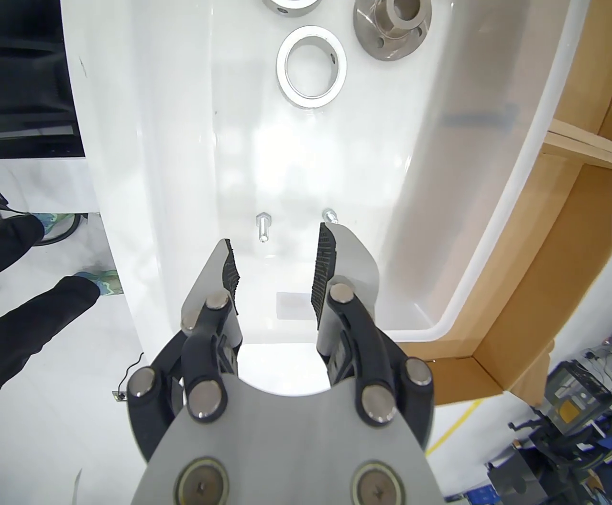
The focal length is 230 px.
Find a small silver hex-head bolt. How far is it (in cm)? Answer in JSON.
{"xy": [262, 225], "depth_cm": 21.3}
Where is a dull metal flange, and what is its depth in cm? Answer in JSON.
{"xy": [393, 29], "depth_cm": 14.2}
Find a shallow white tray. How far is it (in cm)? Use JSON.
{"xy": [482, 229], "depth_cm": 13.5}
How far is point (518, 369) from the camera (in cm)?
28.8
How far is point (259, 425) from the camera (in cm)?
5.4
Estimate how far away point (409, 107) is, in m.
0.180
